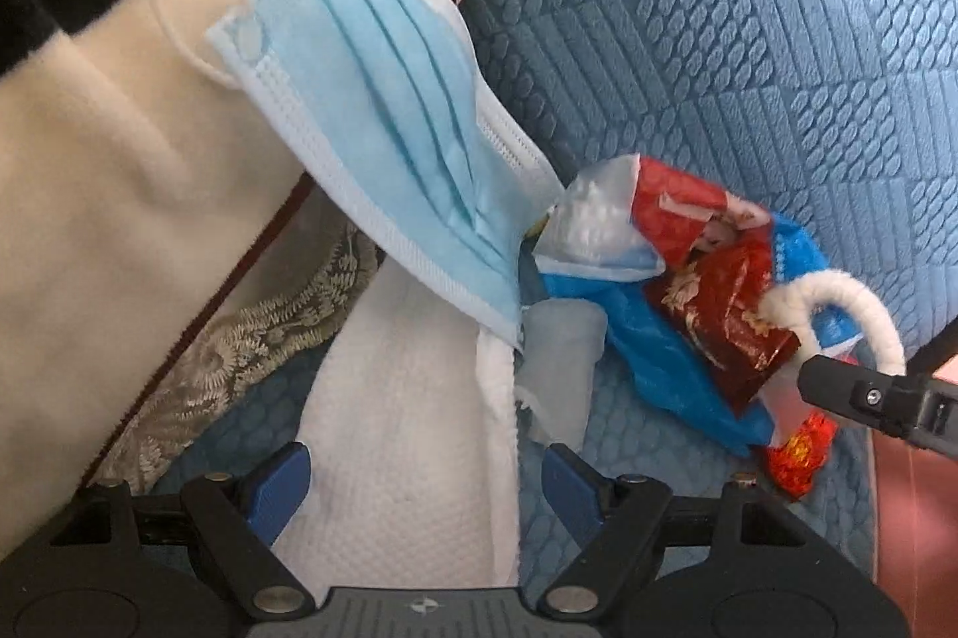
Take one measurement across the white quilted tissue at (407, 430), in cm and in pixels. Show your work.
Actual size ≈ 7.8 cm
Edge pixels: (298, 432), (517, 428)
Apparent size = √((517 − 298)² + (432 − 428)²) = 219 px
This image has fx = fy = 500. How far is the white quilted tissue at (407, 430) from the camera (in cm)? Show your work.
Depth = focal length × actual size / apparent size = 500 × 7.8 / 219 = 17.8 cm
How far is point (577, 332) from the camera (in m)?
0.207
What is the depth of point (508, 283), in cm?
20.2
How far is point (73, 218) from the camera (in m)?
0.073
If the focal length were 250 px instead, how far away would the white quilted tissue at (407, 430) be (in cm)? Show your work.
Depth = focal length × actual size / apparent size = 250 × 7.8 / 219 = 8.9 cm
